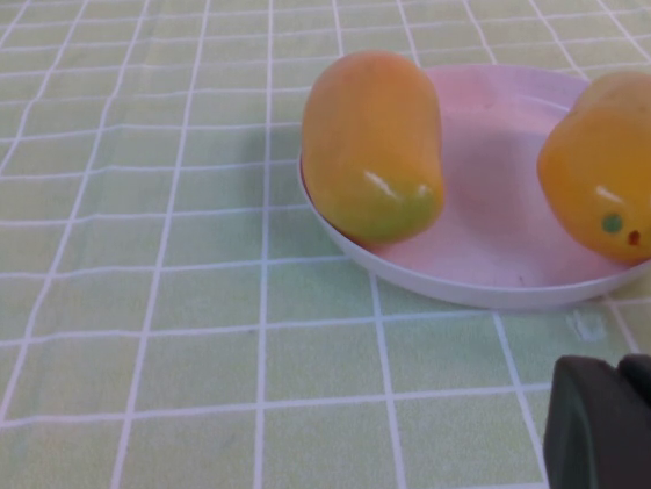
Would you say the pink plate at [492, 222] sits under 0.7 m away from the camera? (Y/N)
Y.

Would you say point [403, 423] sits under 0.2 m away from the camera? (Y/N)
N.

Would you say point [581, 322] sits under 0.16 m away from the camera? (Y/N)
N.

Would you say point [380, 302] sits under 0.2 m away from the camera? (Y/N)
N.

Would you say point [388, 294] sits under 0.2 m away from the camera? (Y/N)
N.

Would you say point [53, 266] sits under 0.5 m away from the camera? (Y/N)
Y.

